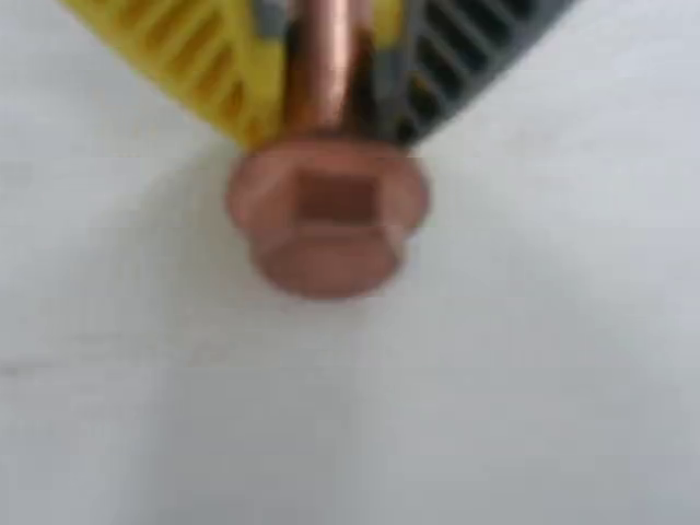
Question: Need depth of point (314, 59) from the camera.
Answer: ~3.3 in

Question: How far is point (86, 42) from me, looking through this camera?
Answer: ~4.5 in

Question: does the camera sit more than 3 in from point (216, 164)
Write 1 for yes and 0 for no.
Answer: 1

